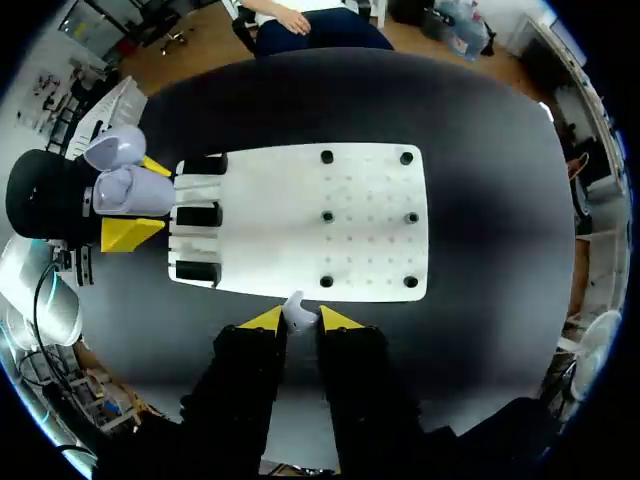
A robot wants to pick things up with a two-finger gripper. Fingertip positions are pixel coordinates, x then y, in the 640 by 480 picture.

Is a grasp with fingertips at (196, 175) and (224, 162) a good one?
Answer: No

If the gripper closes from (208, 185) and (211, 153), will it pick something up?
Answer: Yes

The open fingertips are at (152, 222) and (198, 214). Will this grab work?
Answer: No

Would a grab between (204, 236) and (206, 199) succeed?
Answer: Yes

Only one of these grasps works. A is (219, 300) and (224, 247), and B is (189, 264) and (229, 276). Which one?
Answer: A

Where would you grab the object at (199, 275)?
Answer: [[202, 289], [203, 250]]

